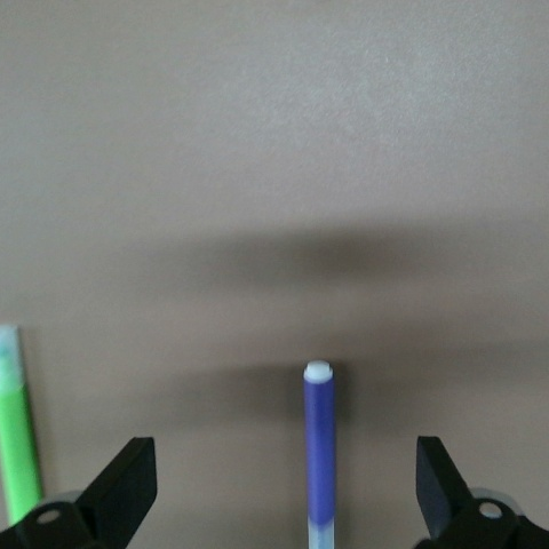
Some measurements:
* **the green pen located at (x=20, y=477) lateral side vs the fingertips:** Left
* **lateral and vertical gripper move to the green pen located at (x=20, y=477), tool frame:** Left: 165mm; down: 63mm
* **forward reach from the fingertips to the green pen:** 91mm
